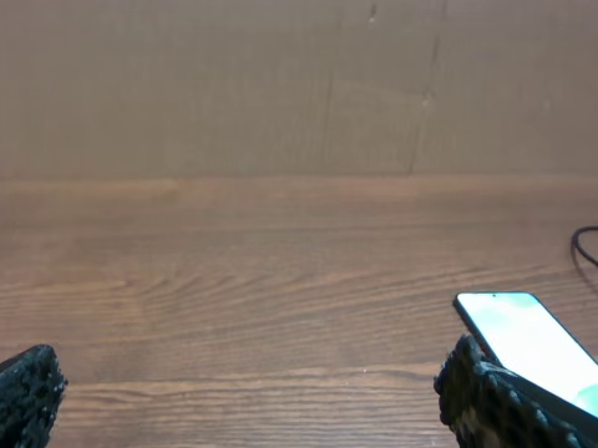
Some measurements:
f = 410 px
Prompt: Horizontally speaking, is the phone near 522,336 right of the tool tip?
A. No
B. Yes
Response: B. Yes

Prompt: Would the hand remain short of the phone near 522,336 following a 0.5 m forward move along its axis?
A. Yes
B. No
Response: B. No

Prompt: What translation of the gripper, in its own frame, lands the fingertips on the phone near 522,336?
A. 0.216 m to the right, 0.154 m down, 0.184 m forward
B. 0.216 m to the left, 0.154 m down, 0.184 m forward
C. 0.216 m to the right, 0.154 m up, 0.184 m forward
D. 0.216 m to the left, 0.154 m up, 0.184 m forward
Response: A. 0.216 m to the right, 0.154 m down, 0.184 m forward

